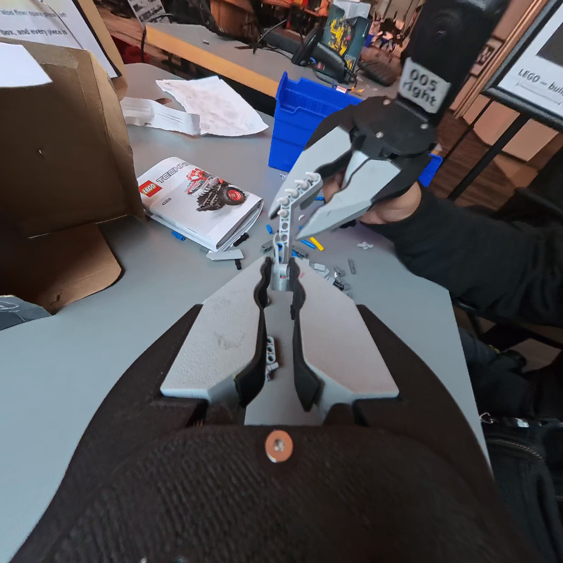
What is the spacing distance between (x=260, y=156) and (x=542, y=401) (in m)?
0.529

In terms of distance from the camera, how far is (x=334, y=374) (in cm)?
6.8

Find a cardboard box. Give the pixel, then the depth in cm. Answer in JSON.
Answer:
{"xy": [61, 137], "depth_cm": 18.1}

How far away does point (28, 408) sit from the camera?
14.6cm

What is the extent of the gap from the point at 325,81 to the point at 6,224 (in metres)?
0.800

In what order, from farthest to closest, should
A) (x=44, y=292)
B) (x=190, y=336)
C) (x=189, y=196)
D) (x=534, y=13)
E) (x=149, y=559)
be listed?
(x=534, y=13) > (x=189, y=196) > (x=44, y=292) > (x=190, y=336) > (x=149, y=559)

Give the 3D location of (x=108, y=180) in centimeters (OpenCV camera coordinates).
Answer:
(-16.5, -9.6, 22.5)

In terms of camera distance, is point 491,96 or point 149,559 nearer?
point 149,559

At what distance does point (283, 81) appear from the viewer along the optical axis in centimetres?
43.2

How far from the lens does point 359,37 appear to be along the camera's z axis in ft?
2.214

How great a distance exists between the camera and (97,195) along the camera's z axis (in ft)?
0.747

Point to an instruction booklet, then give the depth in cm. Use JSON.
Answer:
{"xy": [201, 201], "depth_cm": 27.7}

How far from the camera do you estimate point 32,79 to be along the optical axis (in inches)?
4.26

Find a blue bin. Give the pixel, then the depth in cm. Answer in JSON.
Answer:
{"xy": [304, 122], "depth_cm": 35.9}

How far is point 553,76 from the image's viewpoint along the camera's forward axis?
0.518m

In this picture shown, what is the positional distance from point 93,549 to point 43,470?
0.153 metres

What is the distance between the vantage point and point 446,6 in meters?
0.138

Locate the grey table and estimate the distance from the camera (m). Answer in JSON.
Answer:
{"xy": [91, 350], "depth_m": 0.174}

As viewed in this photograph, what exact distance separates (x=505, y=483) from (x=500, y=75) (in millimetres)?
808

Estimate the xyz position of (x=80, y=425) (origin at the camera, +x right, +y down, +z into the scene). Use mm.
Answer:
(-126, 90, 147)

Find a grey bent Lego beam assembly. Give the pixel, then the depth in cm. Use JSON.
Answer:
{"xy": [286, 219], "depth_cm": 14.8}

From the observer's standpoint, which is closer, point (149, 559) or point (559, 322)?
point (149, 559)
